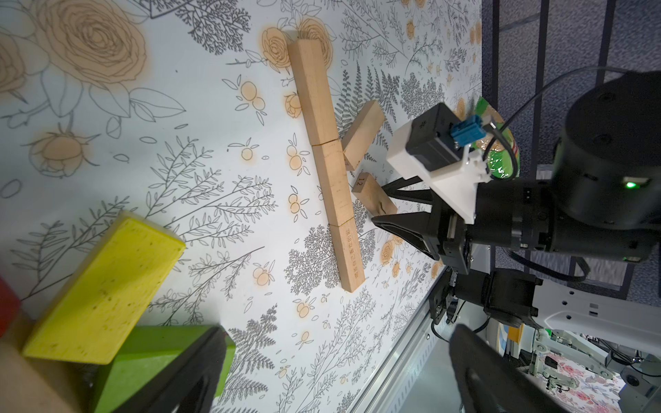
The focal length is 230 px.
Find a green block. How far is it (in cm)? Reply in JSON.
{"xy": [152, 346], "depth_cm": 12.3}
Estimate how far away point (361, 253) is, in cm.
27.7
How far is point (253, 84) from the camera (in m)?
0.17
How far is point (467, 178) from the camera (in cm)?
18.0
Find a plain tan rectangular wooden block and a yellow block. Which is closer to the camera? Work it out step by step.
Plain tan rectangular wooden block: at (368, 122), depth ~ 24.3 cm
Yellow block: at (81, 331), depth ~ 9.9 cm
Depths: 9.9 < 24.3
Closer: yellow block
